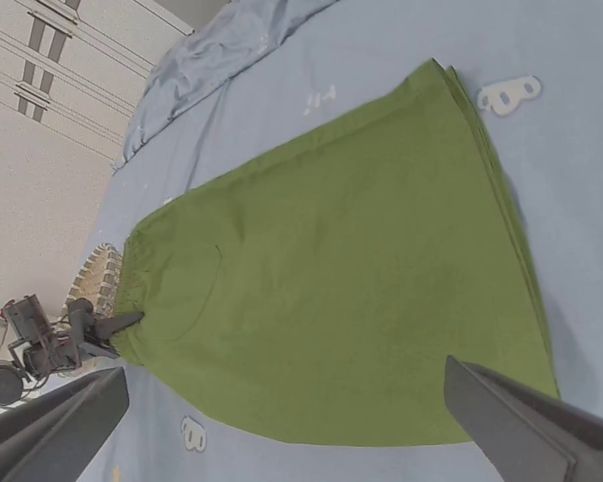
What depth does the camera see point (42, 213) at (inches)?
108.6 inches
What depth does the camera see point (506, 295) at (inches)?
7.1 inches
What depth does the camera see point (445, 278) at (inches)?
8.2 inches
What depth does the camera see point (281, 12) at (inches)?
21.0 inches
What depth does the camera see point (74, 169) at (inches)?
101.7 inches
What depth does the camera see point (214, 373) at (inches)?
10.6 inches
